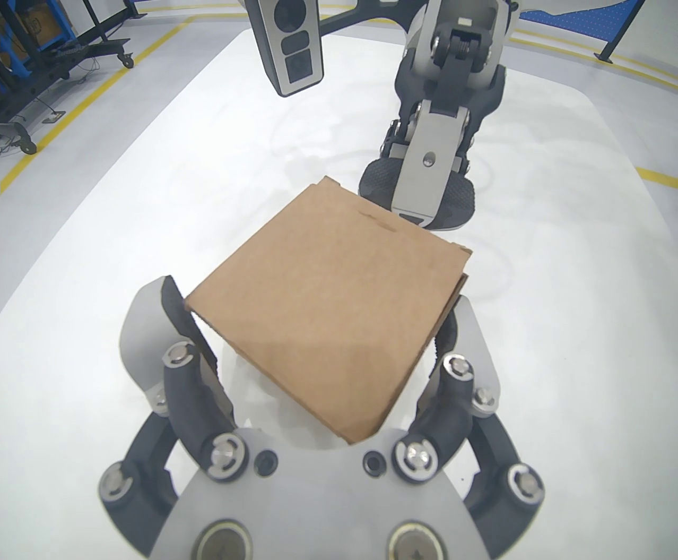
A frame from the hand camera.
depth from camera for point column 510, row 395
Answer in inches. approximately 6.3 in
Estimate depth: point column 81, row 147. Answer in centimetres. approximately 118.8 cm
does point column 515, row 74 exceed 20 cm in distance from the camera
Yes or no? yes
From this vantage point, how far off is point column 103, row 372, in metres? approximately 0.143 m
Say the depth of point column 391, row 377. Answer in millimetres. approximately 87 mm
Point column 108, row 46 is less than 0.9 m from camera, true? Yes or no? no
